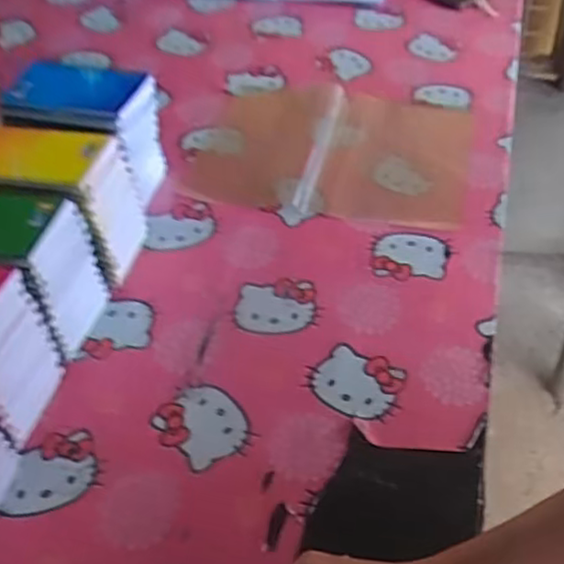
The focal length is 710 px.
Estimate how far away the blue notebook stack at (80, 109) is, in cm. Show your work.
Edges: (13, 81), (165, 177)
Real size ≈ 19.3 cm
Apparent size = sqrt((165 - 13)^2 + (177 - 81)^2) = 180 px
Distance = focal length * real size / apparent size = 710 * 19.3 / 180 = 76.1 cm
